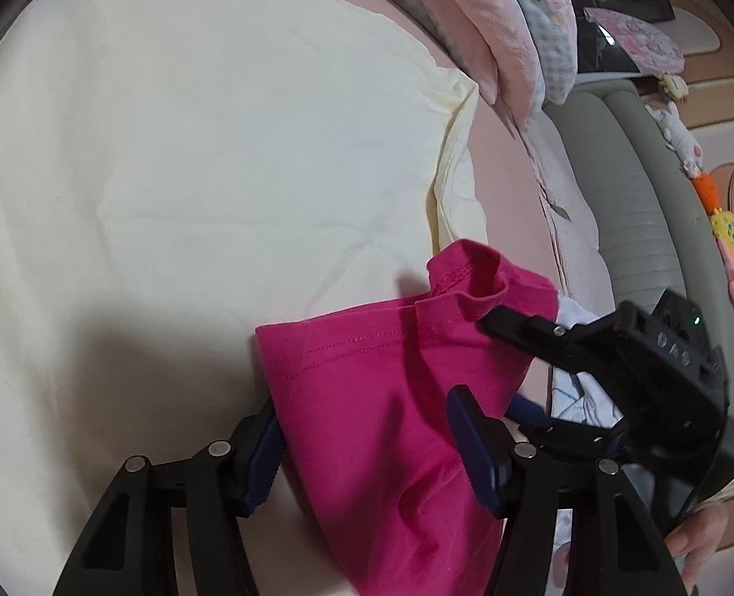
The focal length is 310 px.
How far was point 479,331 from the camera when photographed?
14.1cm

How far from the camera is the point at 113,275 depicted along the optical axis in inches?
2.91

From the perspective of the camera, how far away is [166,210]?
9.2cm

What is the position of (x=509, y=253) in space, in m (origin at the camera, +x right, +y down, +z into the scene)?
(0.167, -0.053, 0.330)

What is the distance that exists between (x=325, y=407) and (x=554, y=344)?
100mm

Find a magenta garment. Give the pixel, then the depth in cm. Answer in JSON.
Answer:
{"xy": [385, 416], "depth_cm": 13.4}

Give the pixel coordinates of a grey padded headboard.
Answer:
[638, 207]

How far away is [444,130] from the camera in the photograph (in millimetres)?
261

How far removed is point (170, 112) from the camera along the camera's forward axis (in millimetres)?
95

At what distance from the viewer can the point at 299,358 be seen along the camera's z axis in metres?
0.113

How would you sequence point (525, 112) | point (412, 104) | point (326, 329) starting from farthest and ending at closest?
point (525, 112) > point (412, 104) > point (326, 329)

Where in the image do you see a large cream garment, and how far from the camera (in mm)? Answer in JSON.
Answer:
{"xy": [201, 192], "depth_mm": 103}

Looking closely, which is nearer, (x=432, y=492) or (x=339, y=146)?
(x=432, y=492)

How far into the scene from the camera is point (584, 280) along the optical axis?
56.6 cm

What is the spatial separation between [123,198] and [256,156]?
2.52 inches

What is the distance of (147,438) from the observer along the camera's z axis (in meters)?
0.073

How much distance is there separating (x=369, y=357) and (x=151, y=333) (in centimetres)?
9.1

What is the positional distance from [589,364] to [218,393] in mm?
145

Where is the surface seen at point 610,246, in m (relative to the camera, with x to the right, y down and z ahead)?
(0.769, -0.171, 0.736)
